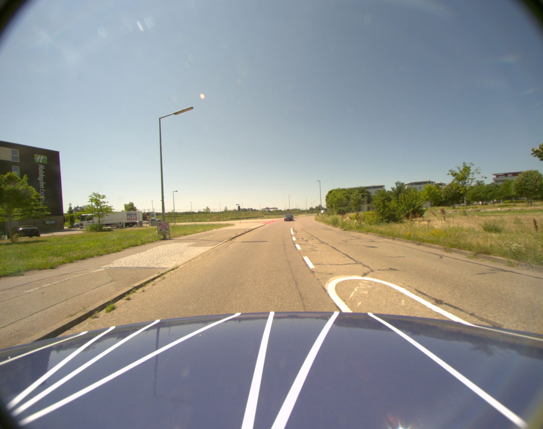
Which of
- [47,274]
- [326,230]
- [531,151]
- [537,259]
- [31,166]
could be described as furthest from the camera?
[31,166]

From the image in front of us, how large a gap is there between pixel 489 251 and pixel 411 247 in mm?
2696

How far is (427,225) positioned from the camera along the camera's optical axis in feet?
43.2

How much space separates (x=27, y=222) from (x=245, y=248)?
5071 centimetres

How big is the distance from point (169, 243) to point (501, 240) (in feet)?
51.1

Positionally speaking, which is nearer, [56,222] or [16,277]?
[16,277]

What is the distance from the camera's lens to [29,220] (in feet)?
105

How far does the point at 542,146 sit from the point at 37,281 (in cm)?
2206

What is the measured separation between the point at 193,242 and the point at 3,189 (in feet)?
57.7

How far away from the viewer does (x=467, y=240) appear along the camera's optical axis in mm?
7967

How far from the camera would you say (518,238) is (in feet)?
22.5

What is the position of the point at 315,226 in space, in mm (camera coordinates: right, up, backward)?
(5077, -1192, -22753)

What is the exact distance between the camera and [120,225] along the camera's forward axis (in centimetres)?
3505

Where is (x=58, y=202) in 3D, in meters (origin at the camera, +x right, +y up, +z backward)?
(-43.50, 2.87, -38.71)

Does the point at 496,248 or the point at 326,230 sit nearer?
the point at 496,248

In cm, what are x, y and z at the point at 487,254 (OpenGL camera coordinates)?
(662, -117, -588)

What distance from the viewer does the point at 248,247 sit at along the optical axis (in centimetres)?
984

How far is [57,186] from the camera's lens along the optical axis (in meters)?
38.7

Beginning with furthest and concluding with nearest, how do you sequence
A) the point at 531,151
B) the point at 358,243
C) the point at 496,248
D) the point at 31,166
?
the point at 31,166 → the point at 531,151 → the point at 358,243 → the point at 496,248

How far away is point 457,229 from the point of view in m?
10.3

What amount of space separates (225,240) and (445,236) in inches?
454

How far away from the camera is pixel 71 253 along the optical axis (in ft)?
30.5

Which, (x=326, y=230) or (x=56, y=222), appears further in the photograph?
(x=56, y=222)
